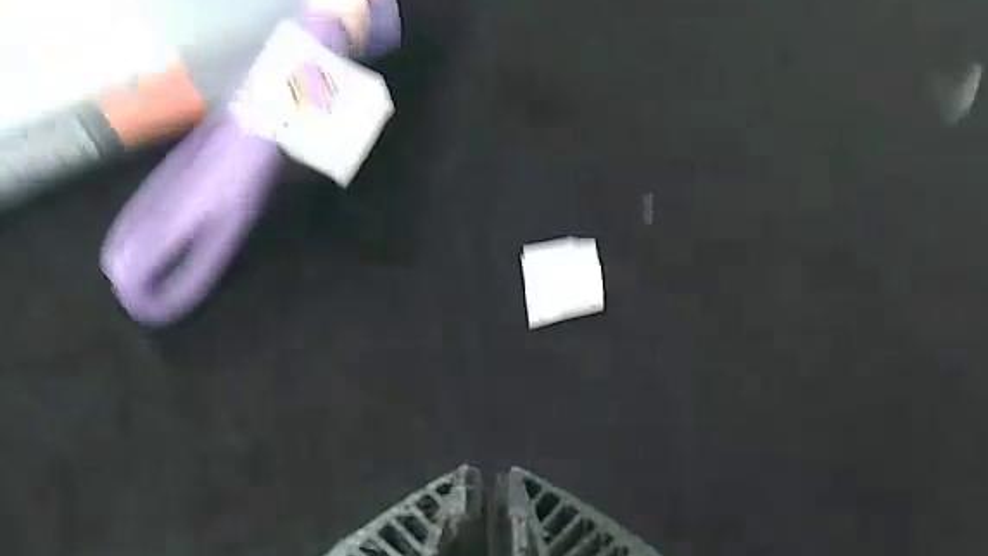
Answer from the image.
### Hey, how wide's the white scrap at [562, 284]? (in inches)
roughly 0.9 in

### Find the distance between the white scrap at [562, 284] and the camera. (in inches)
roughly 8.7 in

